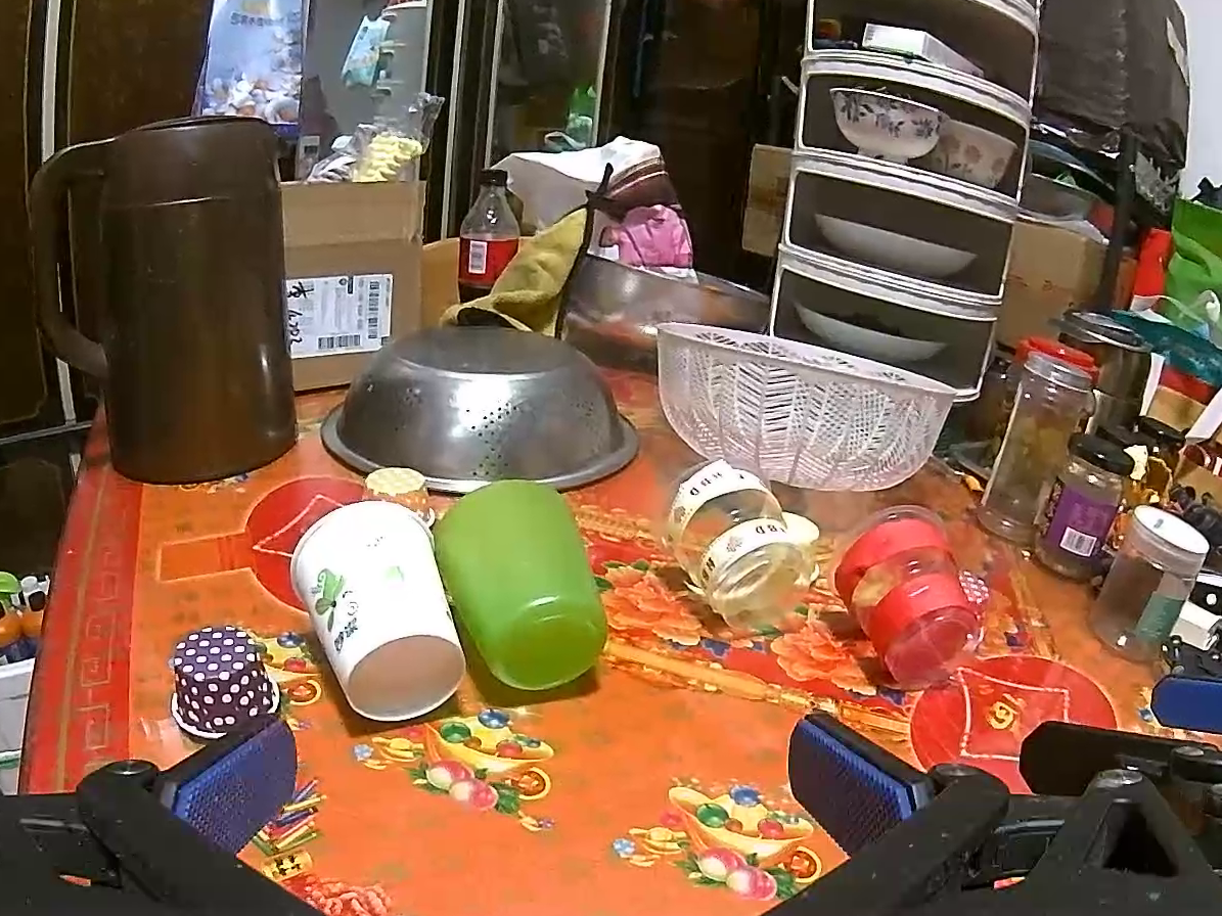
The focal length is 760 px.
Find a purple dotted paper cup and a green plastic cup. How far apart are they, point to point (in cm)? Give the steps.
Purple dotted paper cup: at (222, 681), depth ≈ 29.7 cm
Green plastic cup: at (522, 584), depth ≈ 33.4 cm
Offset in the image plane ≈ 13.2 cm
Depth offset = 33.4 − 29.7 = 3.7 cm
Straight-line distance = √(offset in the image plane² + depth offset²) = √(13.2² + 3.7²) = 13.7 cm
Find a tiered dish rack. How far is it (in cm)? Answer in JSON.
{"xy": [915, 129], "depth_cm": 53.2}
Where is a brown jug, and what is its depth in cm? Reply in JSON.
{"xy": [199, 298], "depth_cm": 47.5}
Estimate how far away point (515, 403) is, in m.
0.545
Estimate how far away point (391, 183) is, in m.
0.638
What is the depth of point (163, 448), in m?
0.505
